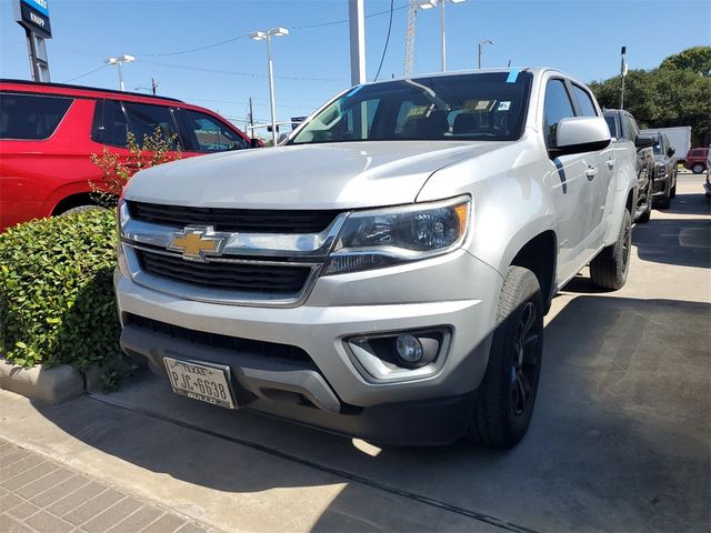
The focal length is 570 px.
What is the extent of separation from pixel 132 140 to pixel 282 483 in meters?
4.04

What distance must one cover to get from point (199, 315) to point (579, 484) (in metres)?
1.75

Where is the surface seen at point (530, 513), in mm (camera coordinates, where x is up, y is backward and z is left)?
(-986, -2273, -698)

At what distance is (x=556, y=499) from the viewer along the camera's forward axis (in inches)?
92.7

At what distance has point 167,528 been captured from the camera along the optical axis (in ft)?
7.48

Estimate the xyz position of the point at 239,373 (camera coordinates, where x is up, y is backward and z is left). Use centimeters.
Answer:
(-42, -222, 45)

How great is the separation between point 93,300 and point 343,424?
2144 mm

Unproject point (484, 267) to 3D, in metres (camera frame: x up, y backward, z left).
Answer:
(0.00, -2.16, -0.49)

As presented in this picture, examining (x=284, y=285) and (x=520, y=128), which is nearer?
(x=284, y=285)

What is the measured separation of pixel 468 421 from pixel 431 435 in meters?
0.17

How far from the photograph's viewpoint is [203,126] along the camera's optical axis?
694 cm

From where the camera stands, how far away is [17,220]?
4.99 metres

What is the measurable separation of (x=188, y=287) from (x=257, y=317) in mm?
451

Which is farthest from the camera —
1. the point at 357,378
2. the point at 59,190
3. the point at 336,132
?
the point at 59,190

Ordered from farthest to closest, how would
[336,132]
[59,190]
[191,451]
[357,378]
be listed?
[59,190]
[336,132]
[191,451]
[357,378]

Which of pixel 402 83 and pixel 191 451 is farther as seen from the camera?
pixel 402 83

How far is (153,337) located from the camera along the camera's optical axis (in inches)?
100.0

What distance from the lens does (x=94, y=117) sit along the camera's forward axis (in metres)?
5.72

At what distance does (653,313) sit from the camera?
4.64 m

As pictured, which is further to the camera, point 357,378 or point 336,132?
point 336,132

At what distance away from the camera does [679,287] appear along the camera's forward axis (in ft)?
17.9

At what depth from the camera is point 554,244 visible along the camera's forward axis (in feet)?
9.92

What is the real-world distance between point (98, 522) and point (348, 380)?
1242mm
